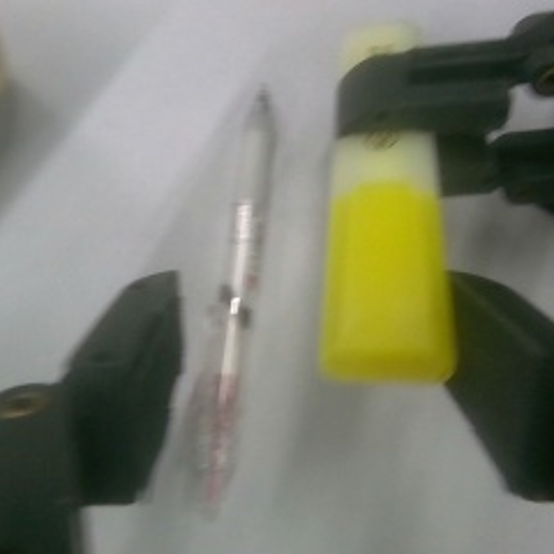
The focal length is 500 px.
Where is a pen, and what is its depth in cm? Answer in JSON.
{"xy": [218, 386], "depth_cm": 14.8}
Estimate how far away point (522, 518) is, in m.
0.161
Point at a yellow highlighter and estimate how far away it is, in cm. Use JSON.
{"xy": [386, 326], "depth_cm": 9.0}
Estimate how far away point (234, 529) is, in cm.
14.5
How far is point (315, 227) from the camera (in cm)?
18.3
